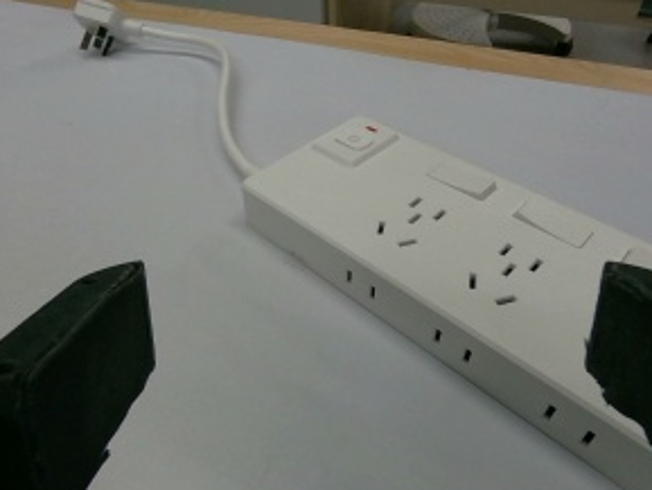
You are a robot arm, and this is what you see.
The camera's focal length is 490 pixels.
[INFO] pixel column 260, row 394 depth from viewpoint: 17.6 cm
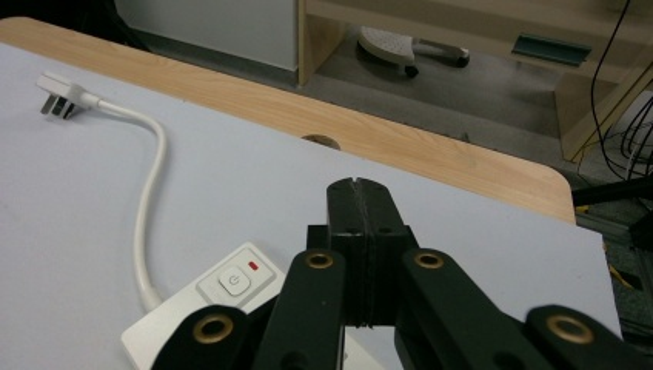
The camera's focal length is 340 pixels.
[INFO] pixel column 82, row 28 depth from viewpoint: 121.8 cm
